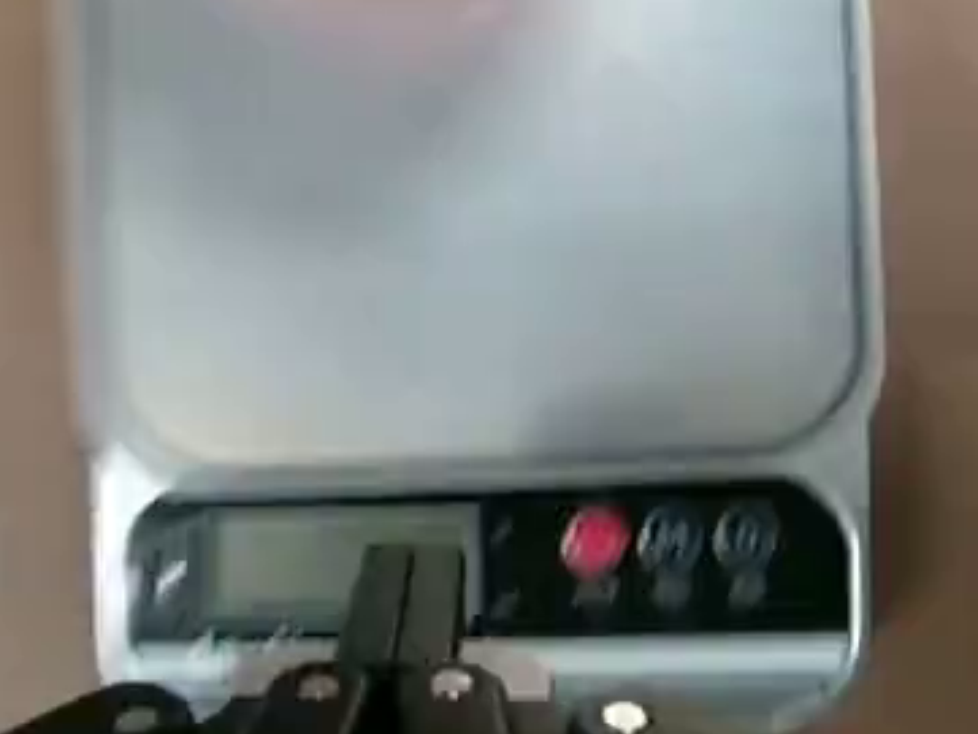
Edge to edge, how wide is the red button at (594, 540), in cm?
about 1.3 cm
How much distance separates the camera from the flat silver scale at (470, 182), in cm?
about 19.2 cm
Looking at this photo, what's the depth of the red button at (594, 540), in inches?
about 8.1 in
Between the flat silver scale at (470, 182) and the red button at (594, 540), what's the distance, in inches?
about 3.0 in
